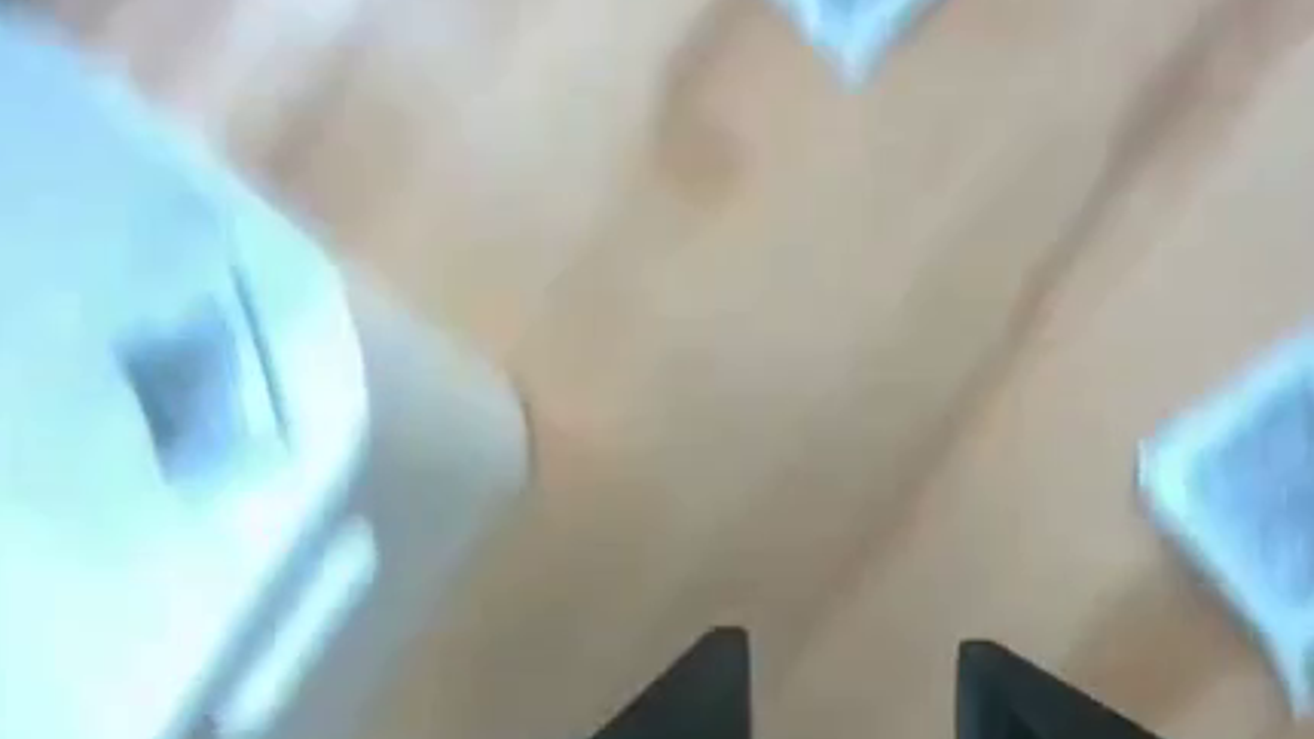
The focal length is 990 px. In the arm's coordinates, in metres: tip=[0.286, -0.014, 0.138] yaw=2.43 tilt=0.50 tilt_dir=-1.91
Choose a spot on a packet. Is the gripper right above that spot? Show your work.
Packet: pixel (187, 392)
Going straight down, the gripper lands at: (927, 647)
Offset right in the image ≈ -0.213 m
Offset up in the image ≈ 0.074 m
Image right, in the arm's axes = (cos(yaw), sin(yaw)) = (cos(2.43), sin(2.43)) = (-0.757, 0.653)
Image up, in the arm's axes = (-sin(yaw), cos(yaw)) = (-0.653, -0.757)
Move = offset right × image right + offset up × image up = -0.213 × (-0.757, 0.653) + 0.074 × (-0.653, -0.757) = (0.113, -0.195) m
Goal = tip + move = (0.286, -0.014) + (0.113, -0.195) = (0.399, -0.209) m
Distance to move = √(0.113² + (-0.195)²) = 0.225 m
Lined up (within 0.02 m)? 0.225 ≥ 0.02, so no
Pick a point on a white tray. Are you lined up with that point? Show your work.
White tray: pixel (65, 407)
Going straight down, the gripper lands at: (927, 647)
Offset right in the image ≈ -0.261 m
Offset up in the image ≈ 0.072 m
Image right, in the arm's axes = (cos(yaw), sin(yaw)) = (cos(2.43), sin(2.43)) = (-0.757, 0.653)
Image up, in the arm's axes = (-sin(yaw), cos(yaw)) = (-0.653, -0.757)
Move = offset right × image right + offset up × image up = -0.261 × (-0.757, 0.653) + 0.072 × (-0.653, -0.757) = (0.151, -0.225) m
Goal = tip + move = (0.286, -0.014) + (0.151, -0.225) = (0.437, -0.239) m
Distance to move = √(0.151² + (-0.225)²) = 0.271 m
Lined up (within 0.02 m)? 0.271 ≥ 0.02, so no
